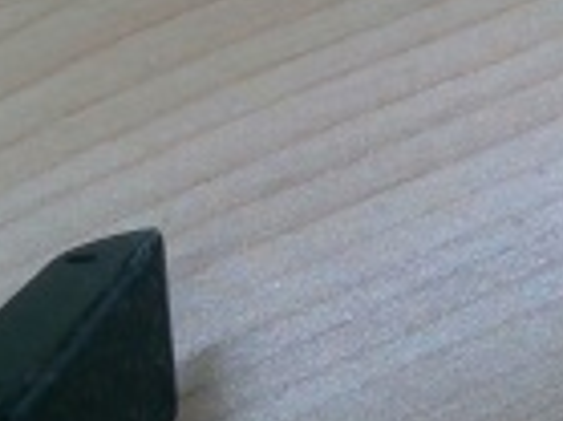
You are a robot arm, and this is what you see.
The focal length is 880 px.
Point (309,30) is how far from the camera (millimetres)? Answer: around 134 millimetres
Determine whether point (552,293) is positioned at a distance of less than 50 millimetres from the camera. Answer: no
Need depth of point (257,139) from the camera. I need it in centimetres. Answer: around 12.5 centimetres
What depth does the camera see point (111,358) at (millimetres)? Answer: around 80 millimetres
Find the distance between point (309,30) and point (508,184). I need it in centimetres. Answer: around 3.9 centimetres
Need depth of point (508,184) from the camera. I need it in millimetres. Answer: around 117 millimetres
